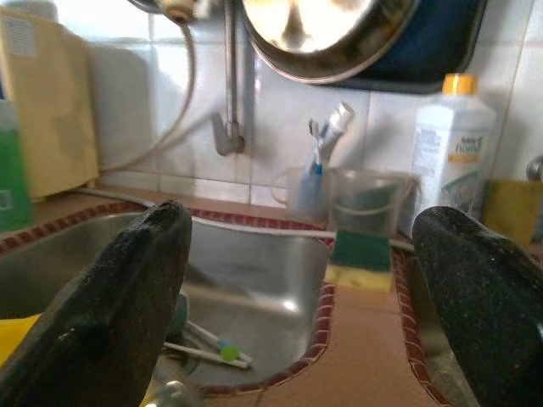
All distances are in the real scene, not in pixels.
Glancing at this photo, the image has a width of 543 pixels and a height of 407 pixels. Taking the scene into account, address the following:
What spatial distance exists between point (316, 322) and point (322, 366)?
0.207 ft

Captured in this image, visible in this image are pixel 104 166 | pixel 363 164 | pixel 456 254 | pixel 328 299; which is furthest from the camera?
pixel 104 166

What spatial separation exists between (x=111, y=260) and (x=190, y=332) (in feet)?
1.652

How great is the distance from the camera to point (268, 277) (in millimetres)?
572

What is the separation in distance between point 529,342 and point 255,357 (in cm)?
47.9

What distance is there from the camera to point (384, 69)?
49.2cm

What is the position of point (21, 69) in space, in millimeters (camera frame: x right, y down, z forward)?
(-374, -192, 503)

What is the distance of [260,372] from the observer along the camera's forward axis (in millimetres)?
463

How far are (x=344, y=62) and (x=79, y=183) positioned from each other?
51.2 centimetres

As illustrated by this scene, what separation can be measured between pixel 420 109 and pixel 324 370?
38.4 centimetres

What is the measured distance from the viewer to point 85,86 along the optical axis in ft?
2.062

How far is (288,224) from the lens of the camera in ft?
1.838

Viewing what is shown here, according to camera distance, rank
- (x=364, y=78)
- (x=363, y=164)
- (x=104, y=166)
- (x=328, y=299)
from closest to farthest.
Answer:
(x=328, y=299), (x=364, y=78), (x=363, y=164), (x=104, y=166)

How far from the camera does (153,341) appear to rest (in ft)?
0.241

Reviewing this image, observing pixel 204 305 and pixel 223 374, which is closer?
pixel 223 374

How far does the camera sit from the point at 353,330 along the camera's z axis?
1.001 ft

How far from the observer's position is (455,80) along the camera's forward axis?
44.9cm

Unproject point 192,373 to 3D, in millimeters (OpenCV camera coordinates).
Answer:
(-112, 240, 466)

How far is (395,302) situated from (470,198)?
22.4cm

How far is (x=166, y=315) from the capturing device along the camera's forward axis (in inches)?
3.20

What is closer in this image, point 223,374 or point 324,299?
point 324,299

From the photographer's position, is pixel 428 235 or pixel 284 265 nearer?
pixel 428 235

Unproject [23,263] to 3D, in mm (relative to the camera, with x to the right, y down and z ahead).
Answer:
(-338, 86, 457)
